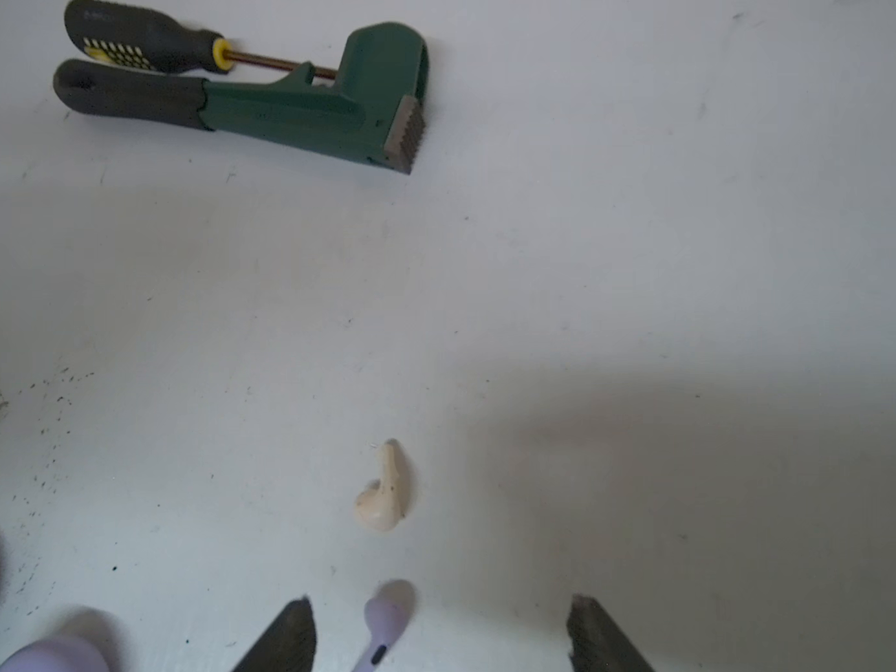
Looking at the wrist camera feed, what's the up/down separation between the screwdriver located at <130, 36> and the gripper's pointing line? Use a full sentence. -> In the gripper's frame, the screwdriver located at <130, 36> sits relative to its pointing line, up or down, at 139 millimetres up.
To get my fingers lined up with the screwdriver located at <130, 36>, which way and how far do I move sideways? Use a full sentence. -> The off-center distance of the screwdriver located at <130, 36> from the gripper centerline is 170 millimetres to the left.
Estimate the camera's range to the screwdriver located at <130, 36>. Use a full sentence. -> The screwdriver located at <130, 36> is at a depth of 237 millimetres.
